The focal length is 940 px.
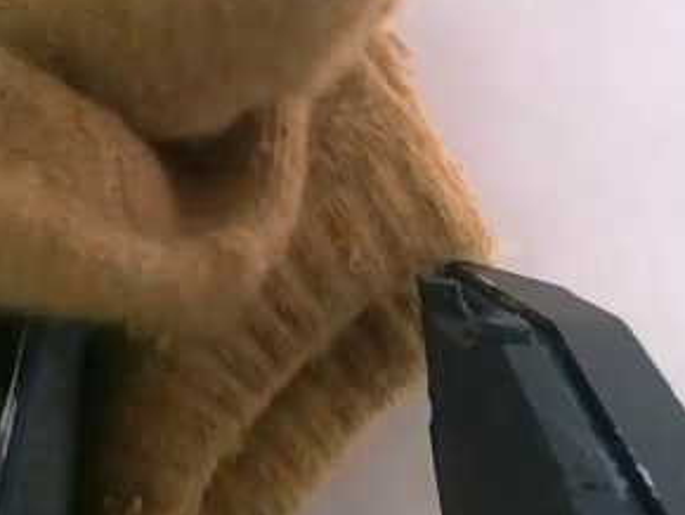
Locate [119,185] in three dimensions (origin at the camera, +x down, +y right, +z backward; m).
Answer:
(-0.006, -0.018, -0.073)

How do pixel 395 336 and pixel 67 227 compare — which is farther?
pixel 395 336

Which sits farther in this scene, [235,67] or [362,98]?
[362,98]

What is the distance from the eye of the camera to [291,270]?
0.09 meters

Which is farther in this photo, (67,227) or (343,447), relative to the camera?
(343,447)

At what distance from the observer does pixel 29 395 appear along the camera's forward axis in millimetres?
66

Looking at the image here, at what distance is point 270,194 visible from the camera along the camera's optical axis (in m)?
0.08

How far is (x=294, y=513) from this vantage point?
97mm

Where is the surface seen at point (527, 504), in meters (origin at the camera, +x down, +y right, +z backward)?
(0.018, 0.013, -0.074)

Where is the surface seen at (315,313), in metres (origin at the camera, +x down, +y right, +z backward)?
(0.005, -0.003, -0.092)

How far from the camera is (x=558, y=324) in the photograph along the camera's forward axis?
8.1 centimetres

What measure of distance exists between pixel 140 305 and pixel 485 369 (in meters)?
0.03

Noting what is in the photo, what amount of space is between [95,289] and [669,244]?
99 mm

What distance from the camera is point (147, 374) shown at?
84 mm

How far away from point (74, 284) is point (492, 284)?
1.52 inches

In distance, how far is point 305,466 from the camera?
0.311 feet

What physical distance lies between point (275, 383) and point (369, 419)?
0.045 feet

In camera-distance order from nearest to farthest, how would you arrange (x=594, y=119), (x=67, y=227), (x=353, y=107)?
(x=67, y=227) → (x=353, y=107) → (x=594, y=119)

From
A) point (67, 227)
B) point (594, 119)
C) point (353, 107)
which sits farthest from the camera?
point (594, 119)

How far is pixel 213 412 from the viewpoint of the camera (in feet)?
0.28

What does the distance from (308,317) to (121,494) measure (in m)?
0.02

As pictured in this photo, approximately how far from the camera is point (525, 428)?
0.243ft
